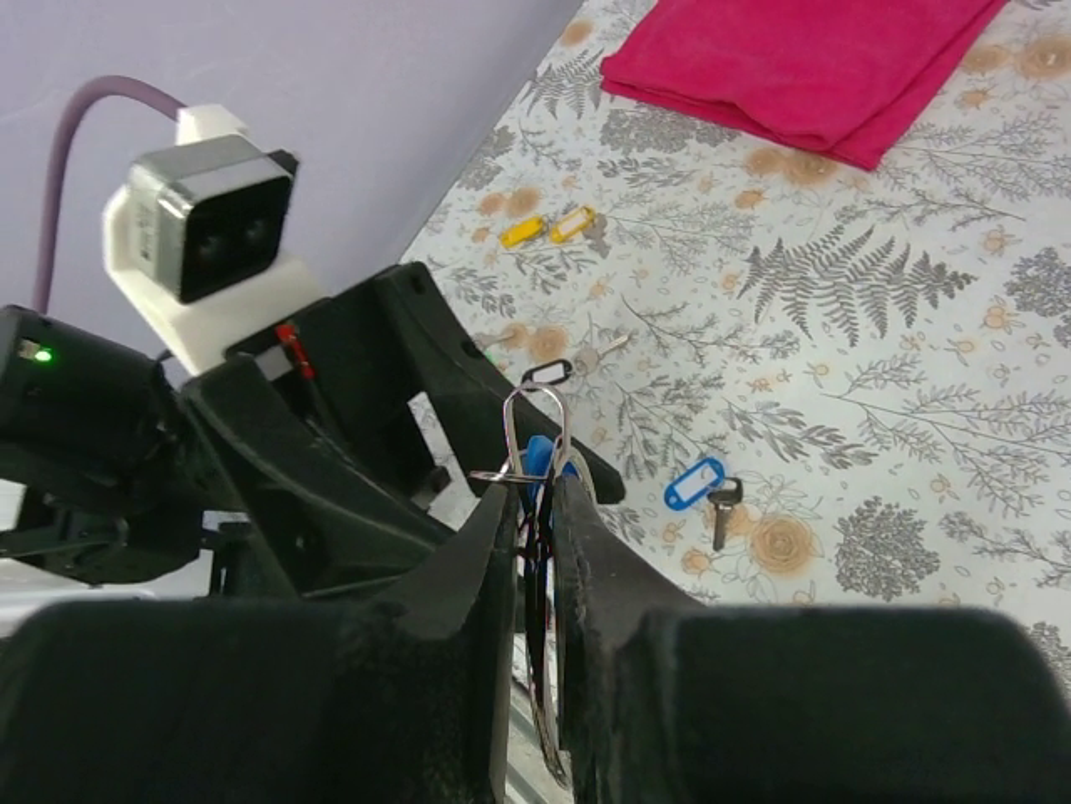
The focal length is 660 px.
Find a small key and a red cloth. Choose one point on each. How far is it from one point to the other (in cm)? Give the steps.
Small key: at (723, 498), depth ≈ 45.4 cm
Red cloth: at (830, 79), depth ≈ 53.1 cm
Gap across the image ≈ 34.9 cm
Depth gap = 53.1 - 45.4 = 7.7 cm
Total distance = sqrt(gap across the image^2 + depth gap^2) = sqrt(34.9^2 + 7.7^2) = 35.7 cm
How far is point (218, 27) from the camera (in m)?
0.579
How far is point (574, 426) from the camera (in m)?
0.536
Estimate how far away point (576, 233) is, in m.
0.621
